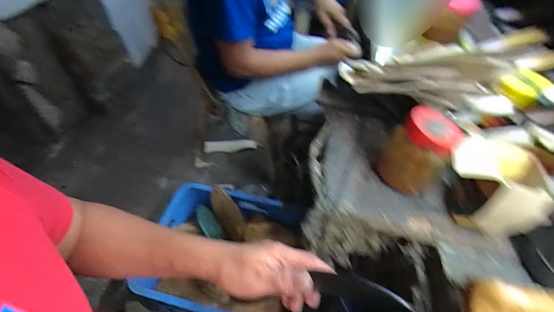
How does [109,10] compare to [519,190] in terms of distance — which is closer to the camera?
[519,190]

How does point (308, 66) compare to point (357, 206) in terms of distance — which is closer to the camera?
point (357, 206)

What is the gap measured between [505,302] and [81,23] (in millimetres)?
1692

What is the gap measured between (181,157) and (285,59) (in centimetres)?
80.5

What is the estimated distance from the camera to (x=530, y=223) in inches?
13.01

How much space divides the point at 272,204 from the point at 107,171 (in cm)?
90.9

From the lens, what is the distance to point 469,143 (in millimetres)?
362

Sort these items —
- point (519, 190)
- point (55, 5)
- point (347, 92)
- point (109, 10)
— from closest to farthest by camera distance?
point (519, 190) < point (347, 92) < point (55, 5) < point (109, 10)

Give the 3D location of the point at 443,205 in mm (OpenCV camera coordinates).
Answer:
(258, 77, 413)

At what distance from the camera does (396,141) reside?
377 millimetres

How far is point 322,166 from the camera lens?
44.2 cm

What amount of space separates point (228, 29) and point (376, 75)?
0.56 m

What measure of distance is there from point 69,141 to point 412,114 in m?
1.49

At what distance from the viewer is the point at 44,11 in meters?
1.18

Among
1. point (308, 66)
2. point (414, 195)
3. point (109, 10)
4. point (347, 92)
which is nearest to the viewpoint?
point (414, 195)

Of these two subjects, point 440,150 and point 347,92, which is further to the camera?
point 347,92

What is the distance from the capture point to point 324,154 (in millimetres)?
462

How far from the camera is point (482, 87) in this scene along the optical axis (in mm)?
407

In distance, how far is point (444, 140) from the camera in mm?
350

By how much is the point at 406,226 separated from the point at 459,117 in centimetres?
22.5

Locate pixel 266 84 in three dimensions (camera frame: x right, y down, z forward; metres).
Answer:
(-0.033, -0.222, 0.824)

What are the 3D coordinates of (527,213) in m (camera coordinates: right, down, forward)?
(0.306, 0.070, 0.326)

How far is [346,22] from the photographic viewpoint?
1.01 m
